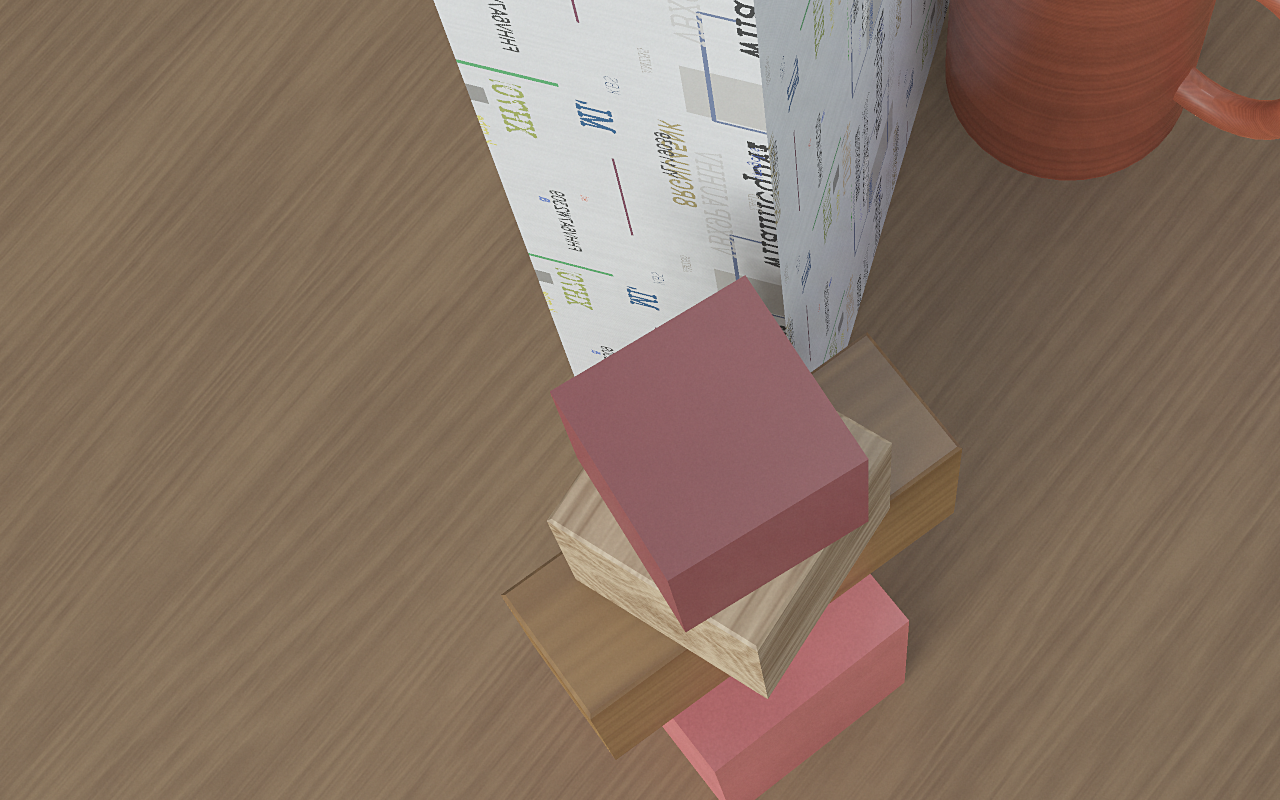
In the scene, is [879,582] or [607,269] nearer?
[607,269]

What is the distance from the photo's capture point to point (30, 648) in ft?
1.980

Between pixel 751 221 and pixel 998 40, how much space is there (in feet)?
0.528

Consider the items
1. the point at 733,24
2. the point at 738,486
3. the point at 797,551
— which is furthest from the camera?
the point at 797,551

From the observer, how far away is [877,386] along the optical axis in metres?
0.477

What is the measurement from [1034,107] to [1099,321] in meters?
0.062

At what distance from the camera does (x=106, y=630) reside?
60.3 centimetres

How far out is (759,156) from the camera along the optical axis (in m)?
0.395

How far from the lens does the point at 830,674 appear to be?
0.511 m

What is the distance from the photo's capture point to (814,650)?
0.513m

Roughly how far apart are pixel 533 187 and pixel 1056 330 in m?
0.209

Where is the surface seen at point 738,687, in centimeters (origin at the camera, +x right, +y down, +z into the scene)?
(2.2, 6.4, 51.2)

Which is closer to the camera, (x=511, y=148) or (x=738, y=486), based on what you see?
(x=738, y=486)

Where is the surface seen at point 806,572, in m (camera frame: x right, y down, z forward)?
(0.030, 0.032, 0.419)

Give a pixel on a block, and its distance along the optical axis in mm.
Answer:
(716, 452), 386 mm

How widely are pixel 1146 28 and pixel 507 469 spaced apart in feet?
0.653

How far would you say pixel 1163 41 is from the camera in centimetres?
54.9

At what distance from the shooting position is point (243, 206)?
638 mm
